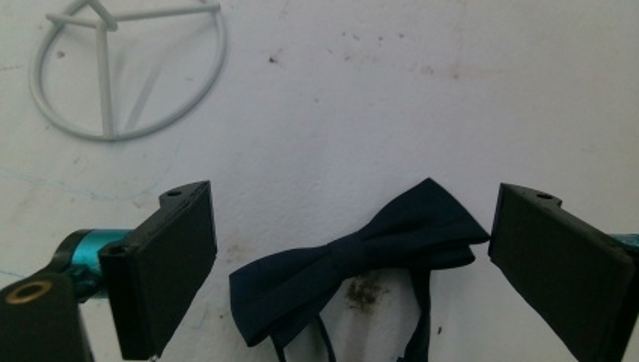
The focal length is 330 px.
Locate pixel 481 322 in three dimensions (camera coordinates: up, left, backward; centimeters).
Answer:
(-7.1, -8.2, -16.4)

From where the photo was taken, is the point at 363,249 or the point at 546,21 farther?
the point at 546,21

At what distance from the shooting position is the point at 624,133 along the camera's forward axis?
0.626ft

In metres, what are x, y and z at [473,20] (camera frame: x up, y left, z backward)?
(0.109, -0.105, -0.221)

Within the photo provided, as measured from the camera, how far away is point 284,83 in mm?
215

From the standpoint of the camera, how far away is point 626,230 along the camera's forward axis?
17.4 cm

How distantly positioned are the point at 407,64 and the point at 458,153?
0.07 meters

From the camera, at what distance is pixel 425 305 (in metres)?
0.17

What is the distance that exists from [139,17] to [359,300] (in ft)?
0.81

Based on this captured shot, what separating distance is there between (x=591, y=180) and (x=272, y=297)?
186mm

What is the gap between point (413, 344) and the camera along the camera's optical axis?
6.23 inches

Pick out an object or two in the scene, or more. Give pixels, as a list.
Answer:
- navy bow tie (354, 261)

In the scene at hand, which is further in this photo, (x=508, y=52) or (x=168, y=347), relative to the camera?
(x=508, y=52)

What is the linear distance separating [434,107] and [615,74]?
11.5 centimetres

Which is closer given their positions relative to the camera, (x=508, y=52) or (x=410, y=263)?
(x=410, y=263)

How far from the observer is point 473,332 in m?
0.16

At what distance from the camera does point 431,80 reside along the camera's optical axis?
0.21 meters

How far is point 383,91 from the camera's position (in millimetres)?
208
